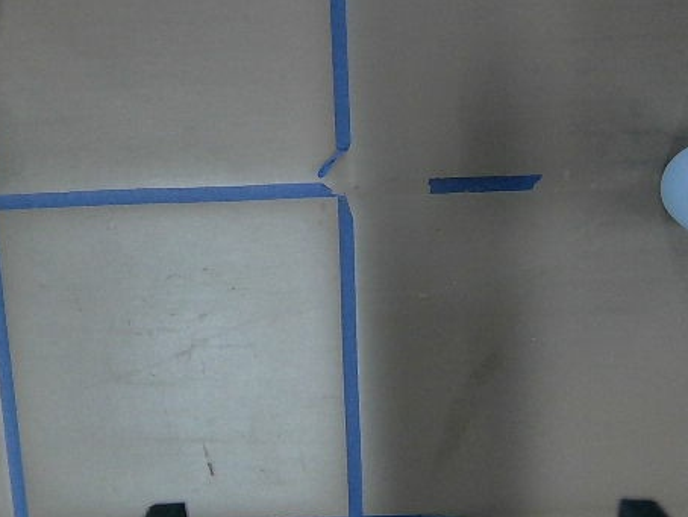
What depth would a depth sensor at the camera report for the point at (343, 62)?
(A) 1329 mm
(B) 455 mm
(C) 266 mm
(D) 778 mm
B
How far is the point at (541, 446) from where the picture was taken?
(A) 494 mm
(B) 319 mm
(C) 765 mm
A
Tell me the distance from the viewpoint to the point at (23, 329).
(A) 238 mm
(B) 486 mm
B
Can you measure the point at (23, 329) to the point at (508, 293)?
(A) 333 mm
(B) 212 mm
A
Distance, the point at (343, 62) to the point at (541, 446)?
(A) 297 mm
(B) 138 mm
A
How far into the scene is the point at (223, 88), counting from the camera?
(A) 96 mm
(B) 459 mm
(C) 1002 mm
(D) 210 mm
B
depth from camera for the point at (481, 303)
(A) 479 mm
(B) 207 mm
(C) 315 mm
A
